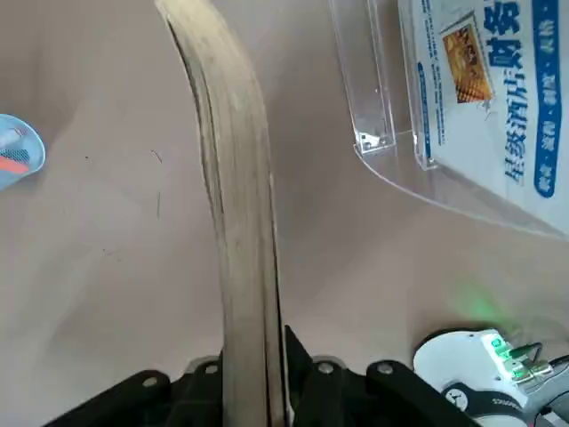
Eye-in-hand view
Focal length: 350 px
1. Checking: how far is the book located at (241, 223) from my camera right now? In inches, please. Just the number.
4.1
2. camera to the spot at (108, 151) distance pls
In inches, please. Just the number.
18.1
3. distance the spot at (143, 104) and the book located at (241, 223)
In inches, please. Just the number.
15.3
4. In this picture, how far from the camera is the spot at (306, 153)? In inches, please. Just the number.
17.9
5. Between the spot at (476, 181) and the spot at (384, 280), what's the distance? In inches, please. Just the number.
12.2
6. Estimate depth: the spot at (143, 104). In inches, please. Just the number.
16.8
